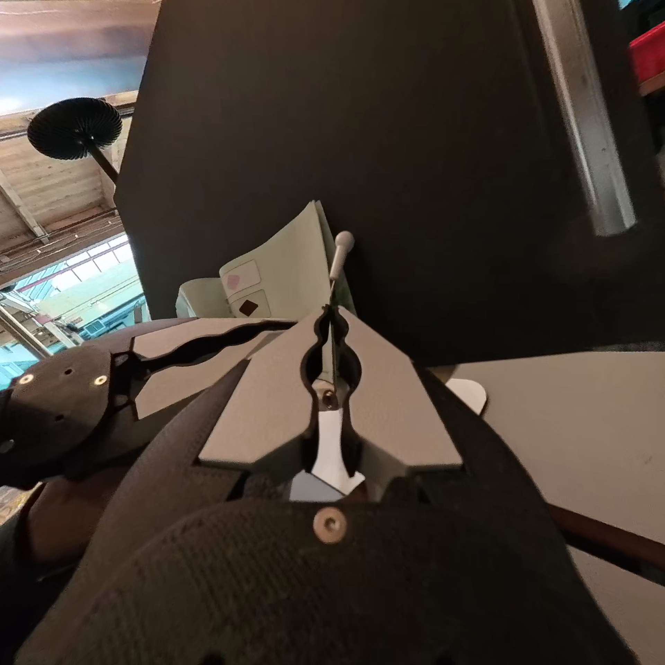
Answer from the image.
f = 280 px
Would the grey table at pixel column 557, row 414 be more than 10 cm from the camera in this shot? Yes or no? Yes
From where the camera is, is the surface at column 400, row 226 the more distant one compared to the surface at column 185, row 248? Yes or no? No
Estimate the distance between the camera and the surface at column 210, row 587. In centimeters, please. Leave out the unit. 4.3
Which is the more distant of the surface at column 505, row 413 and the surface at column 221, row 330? surface at column 505, row 413
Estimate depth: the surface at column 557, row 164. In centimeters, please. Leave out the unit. 8.8
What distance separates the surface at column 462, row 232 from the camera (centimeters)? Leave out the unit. 10.9
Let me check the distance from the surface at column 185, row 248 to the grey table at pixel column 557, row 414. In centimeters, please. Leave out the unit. 36.5
